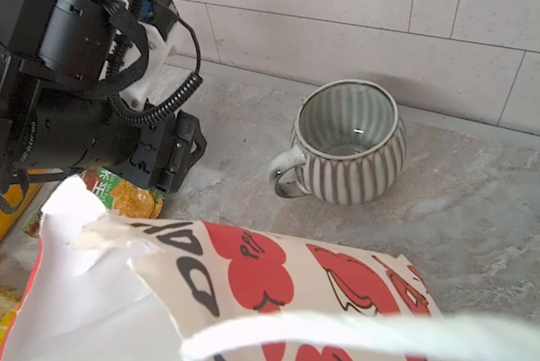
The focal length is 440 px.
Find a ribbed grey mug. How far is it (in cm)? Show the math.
Location: (342, 162)
Edge pixels: (332, 202), (347, 79)
Size in the image = √((347 - 332)² + (202 - 79)²) = 124 px
Real size ≈ 10.9 cm
Depth = focal length · real size / size in the image = 440 · 10.9 / 124 = 38.7 cm
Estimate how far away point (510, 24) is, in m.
0.37
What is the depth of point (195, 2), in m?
0.54
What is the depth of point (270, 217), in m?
0.43
